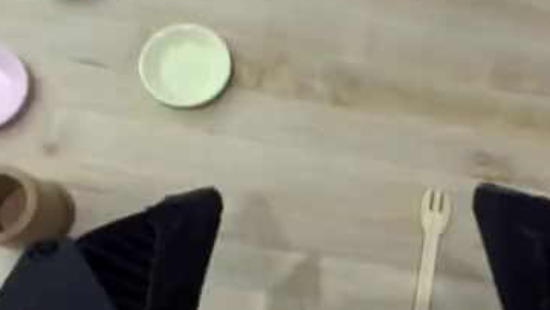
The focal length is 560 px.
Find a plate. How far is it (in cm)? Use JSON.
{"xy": [185, 57], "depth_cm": 50.2}
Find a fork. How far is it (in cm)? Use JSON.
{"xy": [436, 205], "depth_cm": 48.8}
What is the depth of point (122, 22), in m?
0.51
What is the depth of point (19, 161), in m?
0.47
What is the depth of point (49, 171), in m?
0.47
